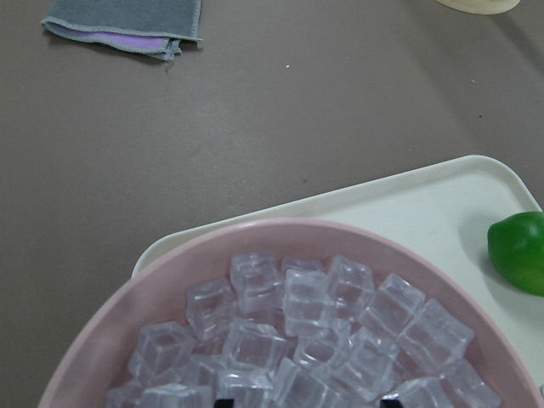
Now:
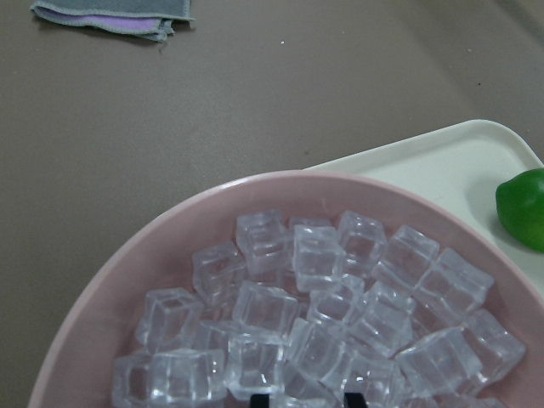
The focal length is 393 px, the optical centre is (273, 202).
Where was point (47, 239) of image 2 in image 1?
[47, 257]
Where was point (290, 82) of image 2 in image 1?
[293, 107]
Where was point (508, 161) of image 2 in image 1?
[504, 199]
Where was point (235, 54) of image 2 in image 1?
[241, 77]
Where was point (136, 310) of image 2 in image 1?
[130, 345]
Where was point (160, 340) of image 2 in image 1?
[151, 373]
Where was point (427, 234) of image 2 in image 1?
[414, 283]
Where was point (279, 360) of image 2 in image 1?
[265, 400]
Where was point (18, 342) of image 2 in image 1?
[15, 359]
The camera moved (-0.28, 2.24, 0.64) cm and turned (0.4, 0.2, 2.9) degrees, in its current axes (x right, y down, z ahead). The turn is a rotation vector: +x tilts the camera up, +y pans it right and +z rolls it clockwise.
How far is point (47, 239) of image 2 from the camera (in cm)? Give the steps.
In image 1: (47, 257)
Lens distortion: small
Corrected for the turn = (47, 257) rotated by (-0.4, -0.2, -2.9) degrees = (48, 271)
Disparity in y = 271 − 239 = 32 px
Pixels from centre = 271 − 202 = 69 px
Depth = (focal length × move down − pixels from centre × move ahead) / disparity = (393 × 2.24 − 69 × 0.64) / 32 = (880.32 − 44.16) / 32 = 836.16 / 32 = 26.1 cm
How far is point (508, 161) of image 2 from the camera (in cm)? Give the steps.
In image 1: (504, 199)
Lens distortion: small
Corrected for the turn = (504, 199) rotated by (-0.4, -0.2, -2.9) degrees = (502, 190)
Disparity in y = 190 − 161 = 29 px
Pixels from centre = 190 − 202 = -12 px
Depth = (focal length × move down − pixels from centre × move ahead) / disparity = (393 × 2.24 − (-12) × 0.64) / 29 = (880.32 − (-7.68)) / 29 = 888 / 29 = 30.6 cm
